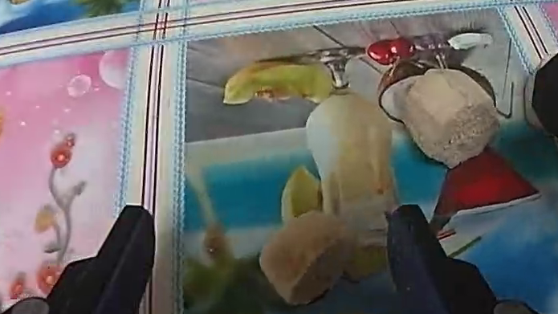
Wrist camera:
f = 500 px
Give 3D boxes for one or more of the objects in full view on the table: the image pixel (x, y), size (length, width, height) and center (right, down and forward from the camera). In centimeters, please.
1. beige stone-like chunk: [447, 113]; [2.6, 2.2, 2.5]; [5.1, -1.0, 14.2] cm

